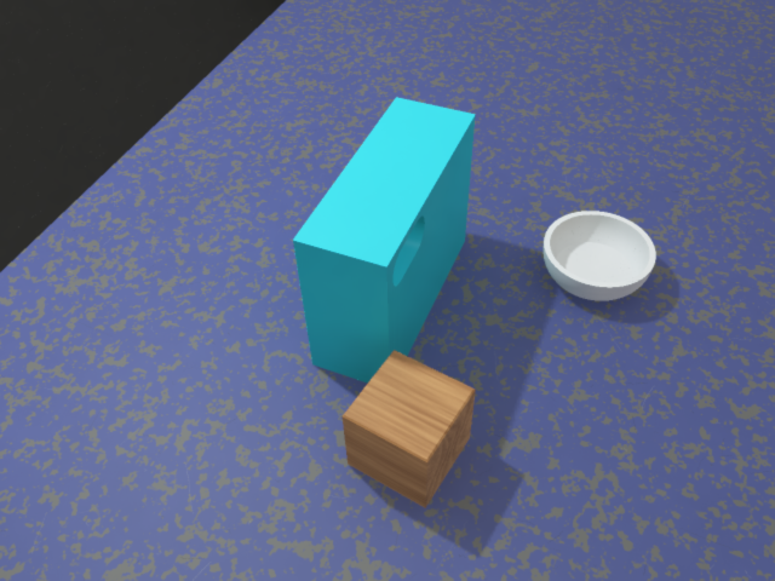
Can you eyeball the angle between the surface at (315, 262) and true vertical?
0°
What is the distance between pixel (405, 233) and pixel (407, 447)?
4.2 inches
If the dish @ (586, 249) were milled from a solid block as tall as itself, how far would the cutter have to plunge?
0.8 inches
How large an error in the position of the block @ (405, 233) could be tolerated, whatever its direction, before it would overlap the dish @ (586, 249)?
2.2 inches
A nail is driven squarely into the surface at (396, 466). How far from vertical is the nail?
90°
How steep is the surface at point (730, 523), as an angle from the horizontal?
0°
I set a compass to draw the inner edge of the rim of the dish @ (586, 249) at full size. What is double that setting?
2.5 inches
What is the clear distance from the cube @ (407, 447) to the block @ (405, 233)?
0.3 inches
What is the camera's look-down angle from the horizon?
48°
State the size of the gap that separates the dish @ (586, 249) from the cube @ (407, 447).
4.7 inches
